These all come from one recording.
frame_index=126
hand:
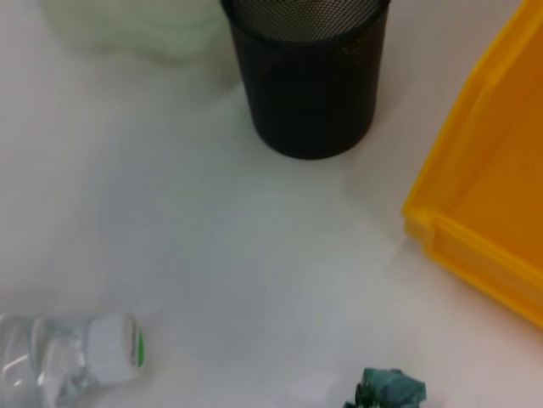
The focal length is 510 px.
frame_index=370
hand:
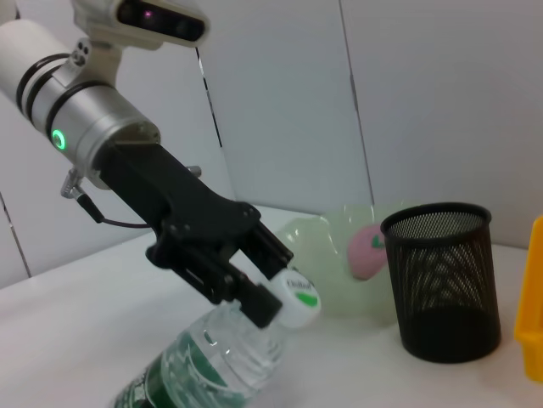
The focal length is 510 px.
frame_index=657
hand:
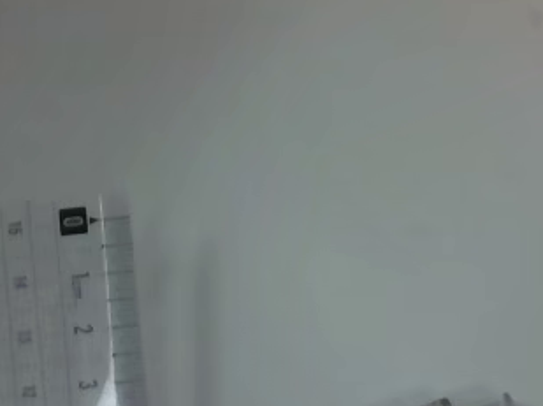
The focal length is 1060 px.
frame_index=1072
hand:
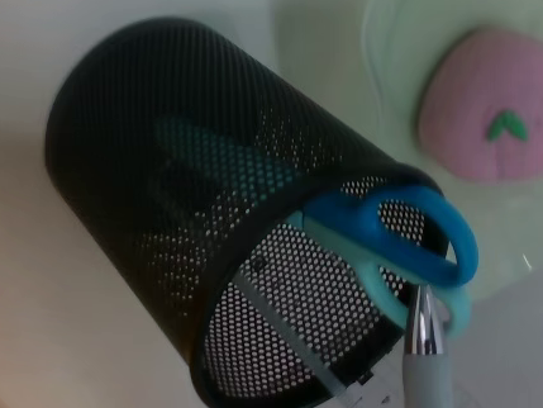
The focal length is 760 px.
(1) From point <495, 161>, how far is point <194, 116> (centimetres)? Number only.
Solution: 16.4
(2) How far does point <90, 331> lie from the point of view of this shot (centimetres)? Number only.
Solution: 30.6
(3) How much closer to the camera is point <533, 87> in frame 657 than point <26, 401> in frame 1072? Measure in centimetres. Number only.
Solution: 8.9
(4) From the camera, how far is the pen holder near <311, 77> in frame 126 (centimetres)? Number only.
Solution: 25.2
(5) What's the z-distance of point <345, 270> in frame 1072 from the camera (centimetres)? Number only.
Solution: 23.2
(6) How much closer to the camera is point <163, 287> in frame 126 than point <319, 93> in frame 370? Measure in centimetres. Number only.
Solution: 46.1
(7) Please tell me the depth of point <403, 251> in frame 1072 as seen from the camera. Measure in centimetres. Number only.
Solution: 19.8
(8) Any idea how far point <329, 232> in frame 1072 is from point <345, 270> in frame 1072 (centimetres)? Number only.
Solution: 3.9
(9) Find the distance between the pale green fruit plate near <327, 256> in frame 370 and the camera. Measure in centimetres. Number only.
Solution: 62.6
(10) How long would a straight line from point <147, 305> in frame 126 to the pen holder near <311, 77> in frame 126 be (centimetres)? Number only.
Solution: 15.5
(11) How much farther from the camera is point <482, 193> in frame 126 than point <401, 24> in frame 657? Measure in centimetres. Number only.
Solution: 7.4
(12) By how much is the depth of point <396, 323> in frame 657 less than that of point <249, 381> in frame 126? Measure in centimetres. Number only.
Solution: 6.2
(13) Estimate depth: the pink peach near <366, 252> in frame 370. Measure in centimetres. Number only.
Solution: 55.8
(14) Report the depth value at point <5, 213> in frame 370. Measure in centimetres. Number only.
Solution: 86.0
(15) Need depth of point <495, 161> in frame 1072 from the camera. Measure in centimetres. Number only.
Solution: 33.0
